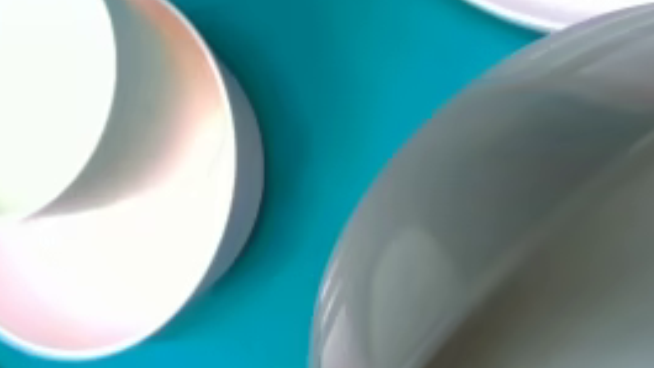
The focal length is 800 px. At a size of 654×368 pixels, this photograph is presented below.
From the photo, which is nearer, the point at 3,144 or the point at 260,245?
the point at 3,144

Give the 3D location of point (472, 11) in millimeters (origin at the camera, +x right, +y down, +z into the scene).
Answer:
(46, -54, 254)

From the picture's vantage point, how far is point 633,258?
0.457 feet

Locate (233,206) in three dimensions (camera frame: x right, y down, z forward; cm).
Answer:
(-2.7, 0.6, 23.0)

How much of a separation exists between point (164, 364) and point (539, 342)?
174 mm

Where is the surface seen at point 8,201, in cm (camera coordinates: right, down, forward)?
(-8.0, 0.4, 19.9)

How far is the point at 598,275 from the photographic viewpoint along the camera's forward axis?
14.0 cm

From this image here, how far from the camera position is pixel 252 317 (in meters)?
0.274

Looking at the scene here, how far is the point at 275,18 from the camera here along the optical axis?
27.8 cm

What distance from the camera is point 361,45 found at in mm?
266

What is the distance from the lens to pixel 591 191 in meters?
0.071

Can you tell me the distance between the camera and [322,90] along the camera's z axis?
27.0 centimetres

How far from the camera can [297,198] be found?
10.68 inches

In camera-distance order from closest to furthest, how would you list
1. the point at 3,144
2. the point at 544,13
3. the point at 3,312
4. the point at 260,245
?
1. the point at 3,144
2. the point at 544,13
3. the point at 3,312
4. the point at 260,245

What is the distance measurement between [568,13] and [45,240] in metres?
0.176

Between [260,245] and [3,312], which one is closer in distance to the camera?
[3,312]

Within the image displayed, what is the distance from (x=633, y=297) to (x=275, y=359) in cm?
15.2

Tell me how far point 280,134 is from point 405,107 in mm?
45

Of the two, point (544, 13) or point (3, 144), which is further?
point (544, 13)

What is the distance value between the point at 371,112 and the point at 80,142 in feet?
0.339

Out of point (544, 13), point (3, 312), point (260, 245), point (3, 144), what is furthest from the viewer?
point (260, 245)

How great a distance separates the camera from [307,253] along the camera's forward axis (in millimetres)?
269
